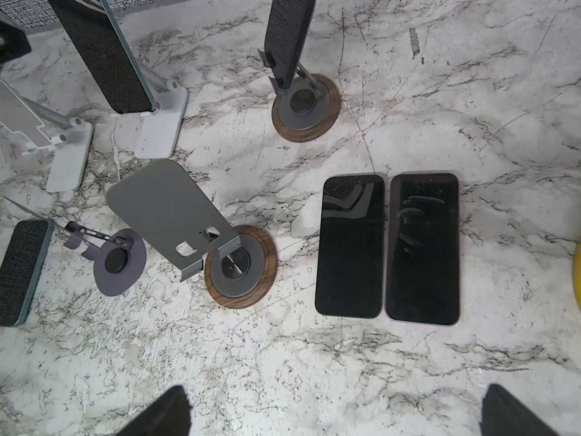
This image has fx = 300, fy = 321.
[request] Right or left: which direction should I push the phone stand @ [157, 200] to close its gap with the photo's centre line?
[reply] right
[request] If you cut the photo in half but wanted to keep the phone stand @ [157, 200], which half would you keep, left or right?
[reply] left
